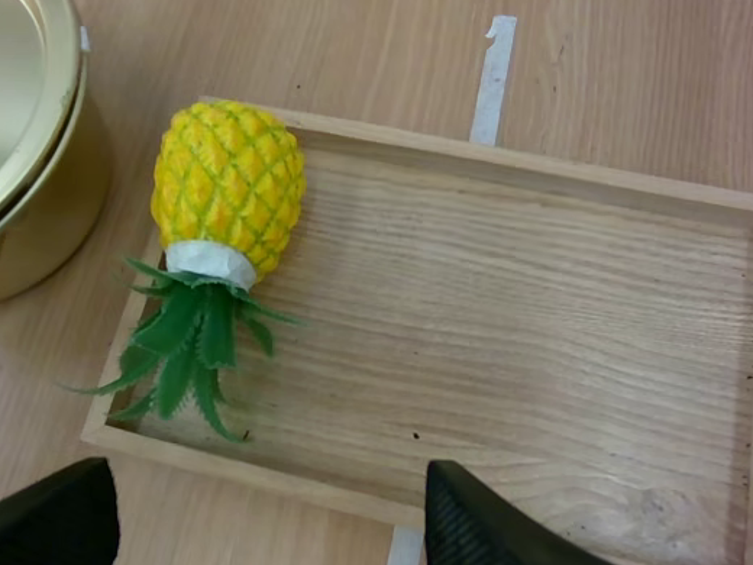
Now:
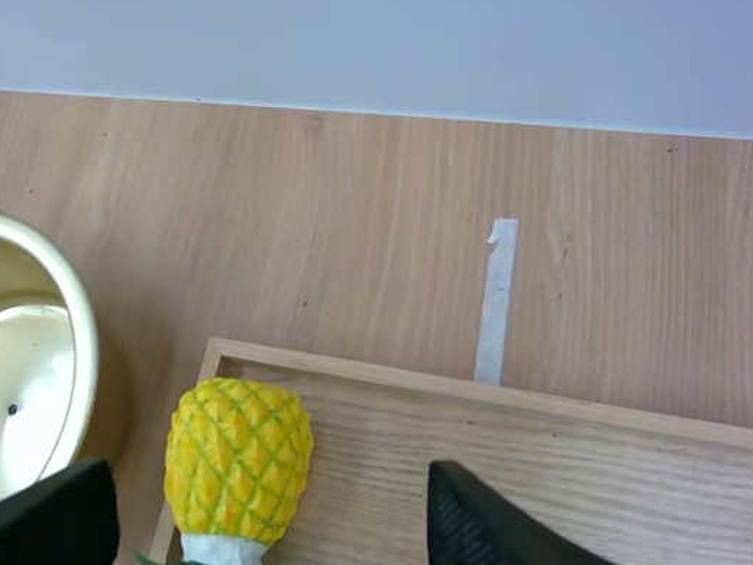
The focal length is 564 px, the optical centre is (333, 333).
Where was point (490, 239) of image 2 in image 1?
[488, 34]
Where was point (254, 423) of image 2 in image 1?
[250, 133]
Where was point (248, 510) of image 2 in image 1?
[240, 217]
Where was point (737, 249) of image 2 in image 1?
[728, 53]
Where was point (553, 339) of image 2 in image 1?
[546, 127]
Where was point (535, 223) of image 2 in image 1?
[533, 22]
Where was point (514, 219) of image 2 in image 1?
[513, 17]
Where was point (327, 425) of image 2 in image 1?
[318, 191]
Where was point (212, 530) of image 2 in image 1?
[201, 236]
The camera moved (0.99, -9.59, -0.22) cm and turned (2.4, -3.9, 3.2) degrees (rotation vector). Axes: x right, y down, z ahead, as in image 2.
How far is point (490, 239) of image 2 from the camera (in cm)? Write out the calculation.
Same point in image 1: (488, 34)
Lens distortion: small
Corrected for the turn = (488, 34) rotated by (-2.4, 3.9, -3.2) degrees = (510, 49)
Shift in y = 49 - 239 = -190 px
Pixels from centre = 49 - 333 = -284 px
Depth = (focal length · move down - pixels from centre · move ahead) / shift = (564 · (-9.59) - (-284) · (-0.22)) / (-190) = (-5408.76 - 62.48) / (-190) = -5471.24 / (-190) = 28.8 cm
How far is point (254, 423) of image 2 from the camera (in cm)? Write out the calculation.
Same point in image 1: (250, 133)
Lens distortion: small
Corrected for the turn = (250, 133) rotated by (-2.4, 3.9, -3.2) degrees = (280, 164)
Shift in y = 164 - 423 = -259 px
Pixels from centre = 164 - 333 = -169 px
Depth = (focal length · move down - pixels from centre · move ahead) / shift = (564 · (-9.59) - (-169) · (-0.22)) / (-259) = (-5408.76 - 37.18) / (-259) = -5445.94 / (-259) = 21.0 cm
